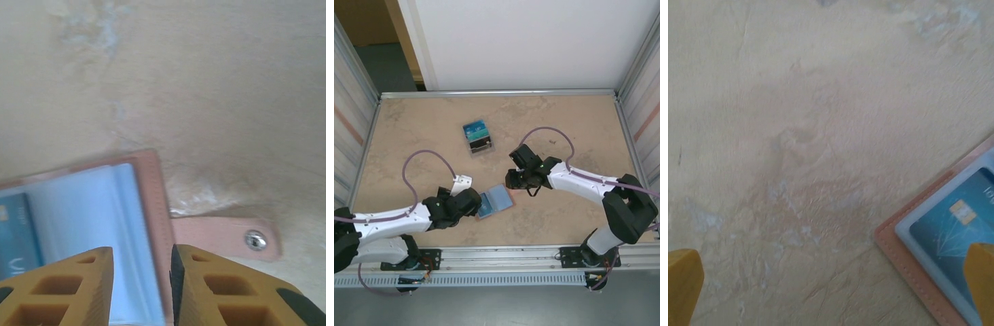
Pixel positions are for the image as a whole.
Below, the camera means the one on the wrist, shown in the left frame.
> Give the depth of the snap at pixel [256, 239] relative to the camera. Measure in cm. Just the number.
14.4
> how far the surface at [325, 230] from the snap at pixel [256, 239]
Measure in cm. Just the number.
3.2
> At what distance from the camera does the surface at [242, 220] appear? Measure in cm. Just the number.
14.5
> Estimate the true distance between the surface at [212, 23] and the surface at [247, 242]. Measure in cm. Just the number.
11.6
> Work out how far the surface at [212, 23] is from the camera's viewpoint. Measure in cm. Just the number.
14.0
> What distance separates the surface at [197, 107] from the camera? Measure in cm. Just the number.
14.6
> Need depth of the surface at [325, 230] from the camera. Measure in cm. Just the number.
13.5
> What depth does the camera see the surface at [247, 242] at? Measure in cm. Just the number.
14.6
